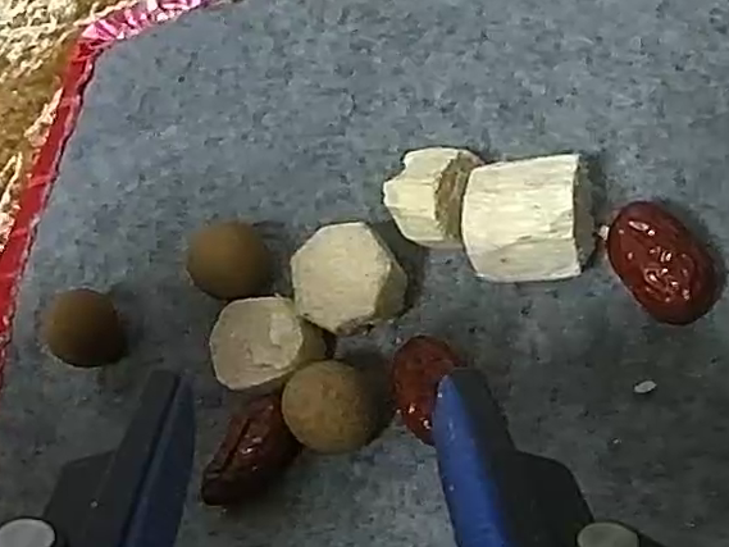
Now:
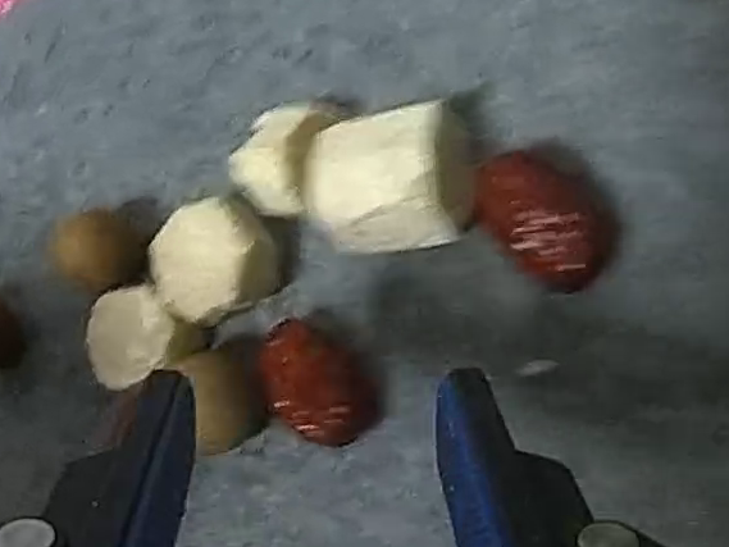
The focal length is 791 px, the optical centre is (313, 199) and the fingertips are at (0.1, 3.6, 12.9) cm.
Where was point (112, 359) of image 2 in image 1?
[234, 363]
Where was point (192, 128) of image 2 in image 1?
[329, 162]
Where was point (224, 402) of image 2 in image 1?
[347, 409]
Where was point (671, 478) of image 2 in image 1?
out of view
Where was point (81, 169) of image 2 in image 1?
[209, 189]
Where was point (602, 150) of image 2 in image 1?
[711, 210]
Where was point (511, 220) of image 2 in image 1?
[631, 261]
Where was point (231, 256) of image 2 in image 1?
[371, 276]
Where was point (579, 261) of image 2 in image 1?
[688, 299]
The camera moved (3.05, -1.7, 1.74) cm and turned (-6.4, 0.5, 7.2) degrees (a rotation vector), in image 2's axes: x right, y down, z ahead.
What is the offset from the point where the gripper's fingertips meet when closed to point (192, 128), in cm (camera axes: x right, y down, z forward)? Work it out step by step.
Same point in image 1: (329, 162)
Lens distortion: small
Without the rotation = (329, 162) rotated by (6.4, -0.5, -7.2) degrees = (312, 72)
Parallax in x = 312 − 192 = 120 px
Pixels from centre = 312 − 313 = -1 px
Depth = (focal length × move right − pixels from centre × move ahead) / parallax = (791 × 3.05 − (-1) × 1.74) / 120 = (2412.55 − (-1.74)) / 120 = 2414.29 / 120 = 20.1 cm
Right of the camera = (x − centre x) × depth / focal length = (192 − 313) × 20.1 / 791 = -3.1 cm
Down from the camera = (y − centre y) × depth / focal length = (128 − 199) × 20.1 / 791 = -1.8 cm
Offset = (right, down, depth) − fingertips = (-3.1, -1.8, 20.1) − (0.1, 3.6, 12.9) = (-3.2, -5.4, 7.2) cm
Would closing now pinch that exact spot? no
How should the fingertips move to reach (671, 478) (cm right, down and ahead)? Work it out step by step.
Same point in image 1: out of view, so can't triangulate
Depth by eye ≈ 11.8 cm
Right of the camera ≈ 6.1 cm
Down from the camera ≈ 4.7 cm
Offset = (right, down, depth) − fingertips = (6.1, 4.7, 11.8) − (0.1, 3.6, 12.9) = (6.0, 1.1, -1.1) cm
Would closing now pinch that exact spot? no
